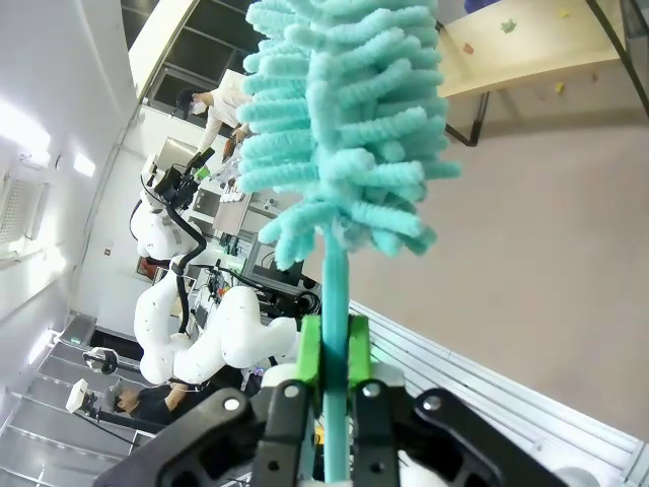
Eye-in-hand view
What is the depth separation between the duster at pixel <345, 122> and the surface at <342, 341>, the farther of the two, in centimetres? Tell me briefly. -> 2.2 centimetres behind.
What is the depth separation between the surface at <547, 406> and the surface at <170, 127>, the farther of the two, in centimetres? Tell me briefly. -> 515.0 centimetres behind.
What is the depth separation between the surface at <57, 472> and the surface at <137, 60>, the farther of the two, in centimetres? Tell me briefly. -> 272.8 centimetres behind.
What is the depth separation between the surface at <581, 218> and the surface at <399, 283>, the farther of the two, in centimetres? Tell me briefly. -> 33.7 centimetres behind.
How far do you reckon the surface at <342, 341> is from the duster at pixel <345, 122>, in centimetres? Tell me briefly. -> Estimated: 7.6 centimetres.
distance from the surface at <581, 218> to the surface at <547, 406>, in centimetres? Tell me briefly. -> Around 32.7 centimetres.
